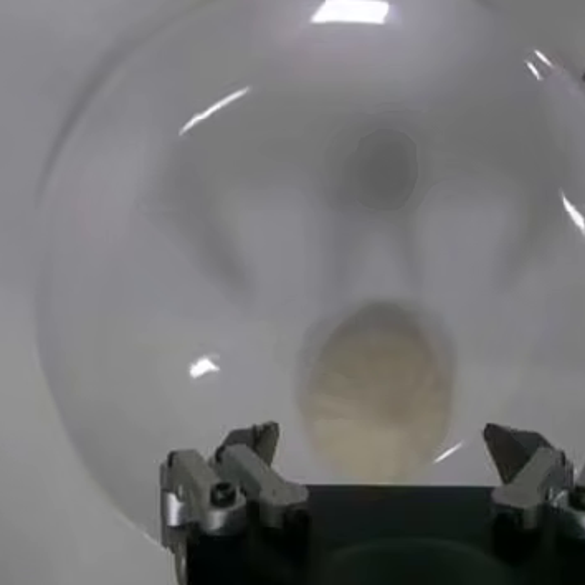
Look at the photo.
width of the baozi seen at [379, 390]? 8.7 cm
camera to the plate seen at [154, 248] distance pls 27.2 cm
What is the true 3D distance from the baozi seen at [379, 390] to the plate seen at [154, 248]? 14.1 cm
